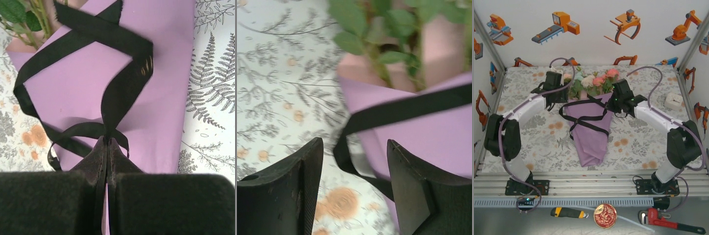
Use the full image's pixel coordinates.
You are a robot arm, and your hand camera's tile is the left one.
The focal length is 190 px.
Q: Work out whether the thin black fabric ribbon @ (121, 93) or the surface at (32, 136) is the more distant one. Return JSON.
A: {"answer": "surface at (32, 136)"}
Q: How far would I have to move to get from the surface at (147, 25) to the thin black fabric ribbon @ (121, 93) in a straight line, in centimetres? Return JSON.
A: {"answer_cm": 8.6}
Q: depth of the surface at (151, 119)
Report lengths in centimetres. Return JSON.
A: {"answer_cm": 22.6}
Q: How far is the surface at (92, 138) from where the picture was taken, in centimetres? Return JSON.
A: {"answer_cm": 26.5}
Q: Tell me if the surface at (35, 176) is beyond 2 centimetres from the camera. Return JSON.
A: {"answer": true}
